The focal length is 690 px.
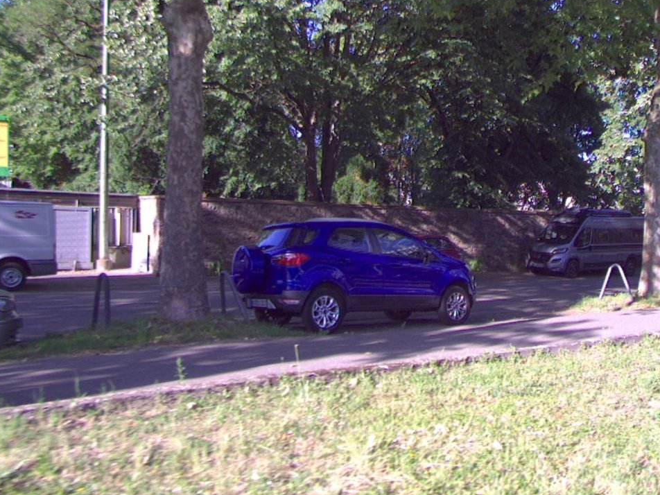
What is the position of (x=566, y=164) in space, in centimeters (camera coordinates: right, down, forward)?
(1116, -375, 3160)

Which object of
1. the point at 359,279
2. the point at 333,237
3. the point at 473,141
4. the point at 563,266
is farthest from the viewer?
the point at 473,141

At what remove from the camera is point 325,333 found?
971 centimetres

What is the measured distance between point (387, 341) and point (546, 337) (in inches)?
81.9

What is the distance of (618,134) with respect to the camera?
54.8 m

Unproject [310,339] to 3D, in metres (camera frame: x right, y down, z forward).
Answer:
(-0.22, 1.06, 8.29)

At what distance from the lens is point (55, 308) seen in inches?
491

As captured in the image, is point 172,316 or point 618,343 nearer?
point 618,343

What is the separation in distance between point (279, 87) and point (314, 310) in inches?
445

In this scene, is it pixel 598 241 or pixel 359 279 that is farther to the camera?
pixel 598 241

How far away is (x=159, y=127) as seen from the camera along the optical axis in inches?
976

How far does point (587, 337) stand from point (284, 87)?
15606 millimetres

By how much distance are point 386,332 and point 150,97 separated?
1823cm

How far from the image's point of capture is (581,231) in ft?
86.9

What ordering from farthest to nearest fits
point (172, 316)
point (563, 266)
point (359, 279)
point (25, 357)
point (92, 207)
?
1. point (563, 266)
2. point (92, 207)
3. point (359, 279)
4. point (172, 316)
5. point (25, 357)

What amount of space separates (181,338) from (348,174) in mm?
24601

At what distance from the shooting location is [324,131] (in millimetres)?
25874

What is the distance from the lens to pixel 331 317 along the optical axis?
9980 millimetres

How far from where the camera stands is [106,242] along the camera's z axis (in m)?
21.4

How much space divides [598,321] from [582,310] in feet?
5.89

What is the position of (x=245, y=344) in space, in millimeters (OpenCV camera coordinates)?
(-928, 1046, 7852)

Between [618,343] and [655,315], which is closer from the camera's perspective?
[618,343]

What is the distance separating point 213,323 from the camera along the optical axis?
8746mm
